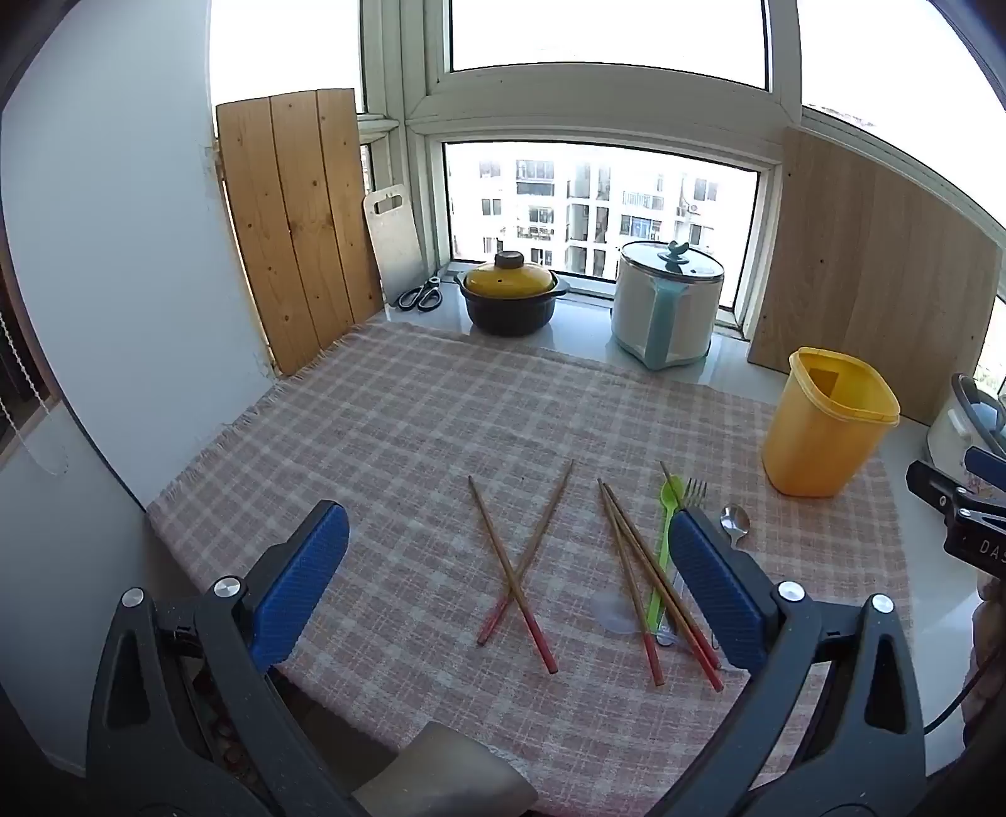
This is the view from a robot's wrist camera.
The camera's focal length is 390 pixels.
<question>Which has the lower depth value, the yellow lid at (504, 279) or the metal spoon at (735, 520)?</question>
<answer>The metal spoon.</answer>
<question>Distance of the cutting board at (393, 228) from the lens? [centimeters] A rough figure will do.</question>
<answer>70 centimeters.</answer>
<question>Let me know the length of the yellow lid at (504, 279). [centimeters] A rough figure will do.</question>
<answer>14 centimeters.</answer>
